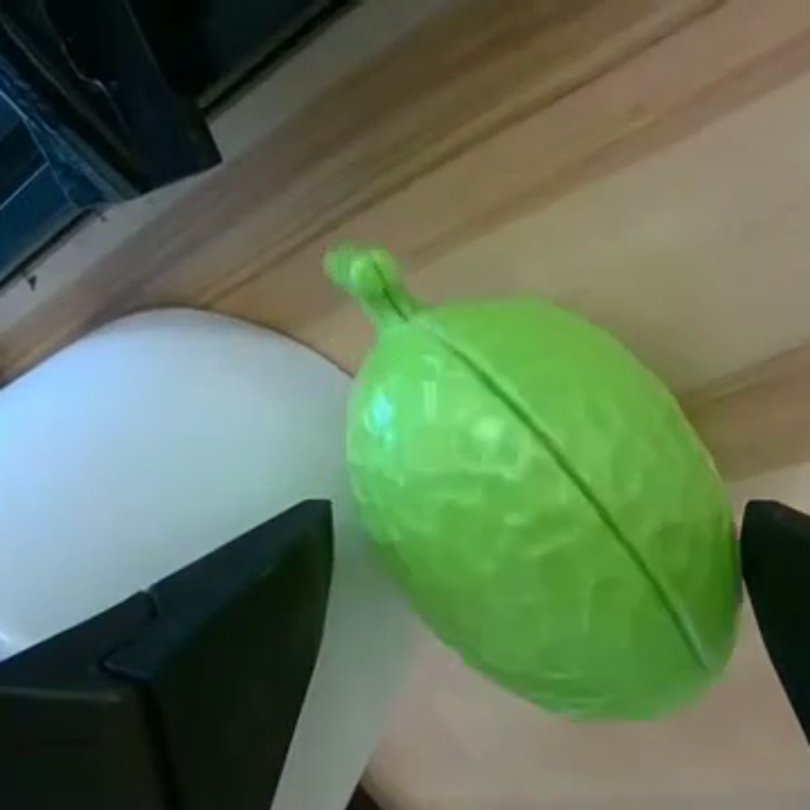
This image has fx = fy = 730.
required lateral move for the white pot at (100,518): left
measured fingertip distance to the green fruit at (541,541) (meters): 0.021
